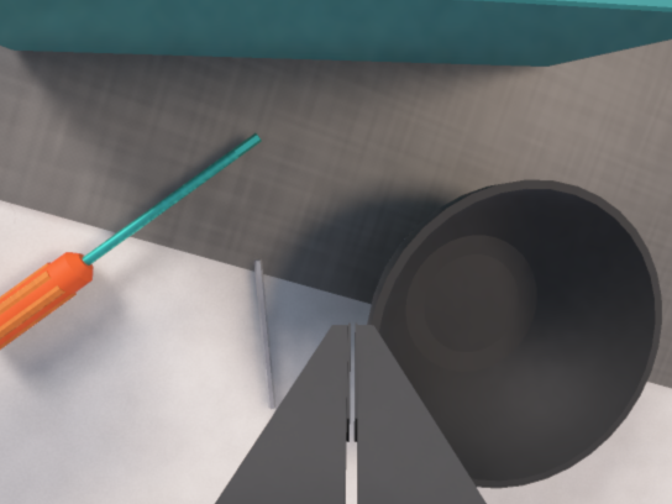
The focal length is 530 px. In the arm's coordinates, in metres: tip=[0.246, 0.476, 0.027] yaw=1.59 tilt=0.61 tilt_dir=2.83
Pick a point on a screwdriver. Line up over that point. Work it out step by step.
Screwdriver: pixel (68, 273)
Where the gripper would land if lowered vertically: (312, 269)
Offset right in the image ≈ -0.085 m
Offset up in the image ≈ 0.006 m
Image right, in the arm's axes = (cos(yaw), sin(yaw)) = (cos(1.59), sin(1.59)) = (-0.019, 1.000)
Image up, in the arm's axes = (-sin(yaw), cos(yaw)) = (-1.000, -0.019)
Move = offset right × image right + offset up × image up = -0.085 × (-0.019, 1.000) + 0.006 × (-1.000, -0.019) = (-0.004, -0.085) m
Target = tip + move = (0.246, 0.476) + (-0.004, -0.085) = (0.242, 0.391) m
Distance to move = √((-0.004)² + (-0.085)²) = 0.085 m
Lined up to begin with (within 0.02 m)? 0.085 ≥ 0.02, so no
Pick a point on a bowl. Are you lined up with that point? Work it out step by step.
Bowl: pixel (523, 325)
Where the gripper would land if lowered vertically: (312, 269)
Offset right in the image ≈ 0.091 m
Offset up in the image ≈ -0.029 m
Image right, in the arm's axes = (cos(yaw), sin(yaw)) = (cos(1.59), sin(1.59)) = (-0.019, 1.000)
Image up, in the arm's axes = (-sin(yaw), cos(yaw)) = (-1.000, -0.019)
Move = offset right × image right + offset up × image up = 0.091 × (-0.019, 1.000) + (-0.029) × (-1.000, -0.019) = (0.027, 0.092) m
Target = tip + move = (0.246, 0.476) + (0.027, 0.092) = (0.273, 0.568) m
Distance to move = √(0.027² + 0.092²) = 0.096 m
Lined up (within 0.02 m)? 0.096 ≥ 0.02, so no
